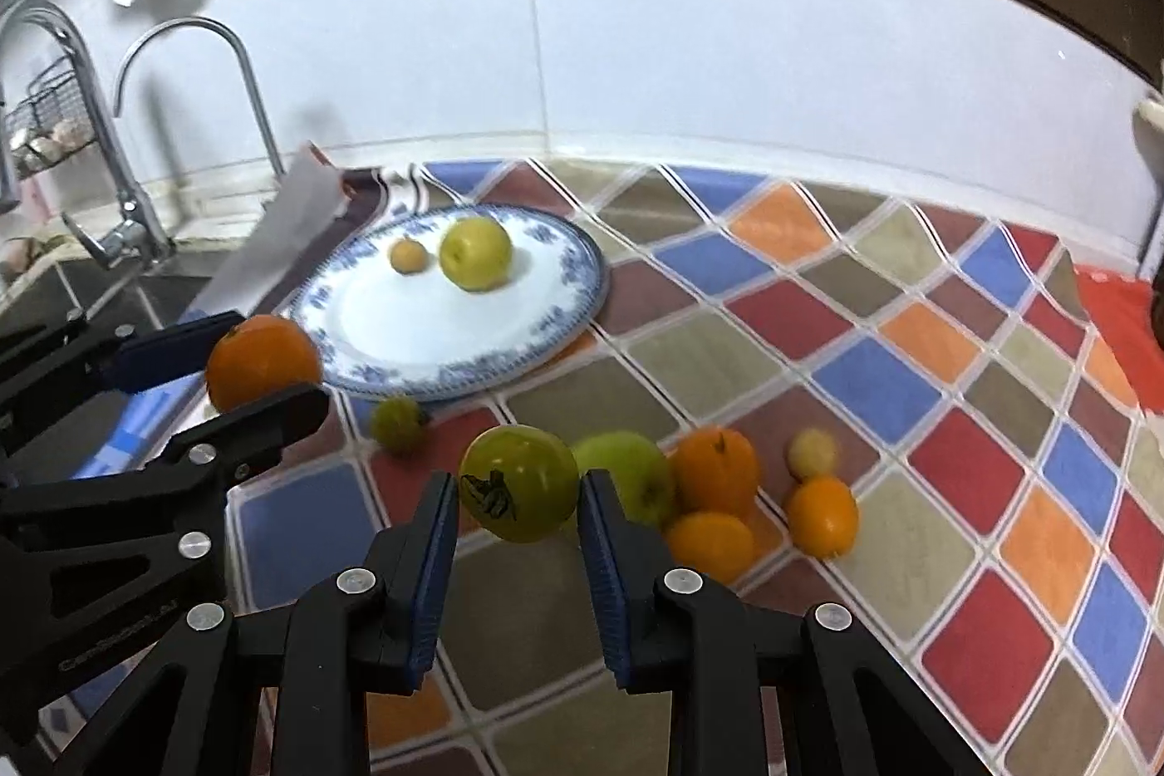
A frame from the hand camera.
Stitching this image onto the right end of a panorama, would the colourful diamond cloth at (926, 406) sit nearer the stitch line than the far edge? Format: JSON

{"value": "no"}

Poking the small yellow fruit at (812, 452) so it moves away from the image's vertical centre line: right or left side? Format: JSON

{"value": "left"}

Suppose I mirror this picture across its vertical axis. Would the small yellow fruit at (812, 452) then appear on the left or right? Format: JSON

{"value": "left"}

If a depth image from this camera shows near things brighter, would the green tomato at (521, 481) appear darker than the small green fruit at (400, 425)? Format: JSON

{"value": "no"}

